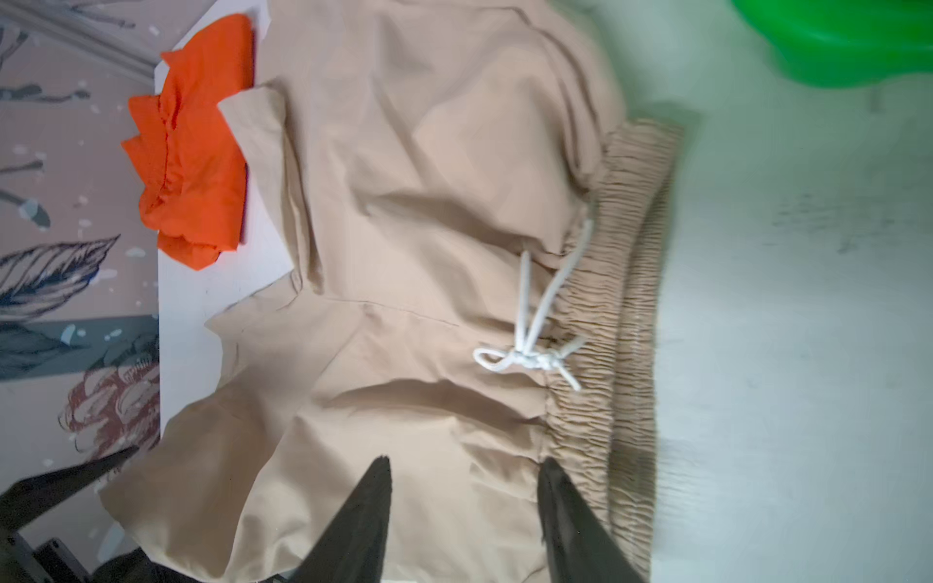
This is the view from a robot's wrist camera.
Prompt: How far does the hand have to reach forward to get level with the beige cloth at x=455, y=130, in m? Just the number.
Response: 0.236

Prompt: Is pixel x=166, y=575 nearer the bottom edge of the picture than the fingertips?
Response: Yes.

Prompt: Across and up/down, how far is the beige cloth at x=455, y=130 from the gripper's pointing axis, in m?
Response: left: 0.004, up: 0.074

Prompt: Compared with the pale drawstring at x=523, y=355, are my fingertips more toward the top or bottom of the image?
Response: Bottom.

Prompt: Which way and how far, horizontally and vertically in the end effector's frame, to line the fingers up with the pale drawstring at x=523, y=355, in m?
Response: right: 0.038, down: 0.038

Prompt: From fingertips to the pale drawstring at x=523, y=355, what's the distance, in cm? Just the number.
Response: 11.3

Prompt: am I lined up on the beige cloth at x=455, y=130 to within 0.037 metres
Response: No.

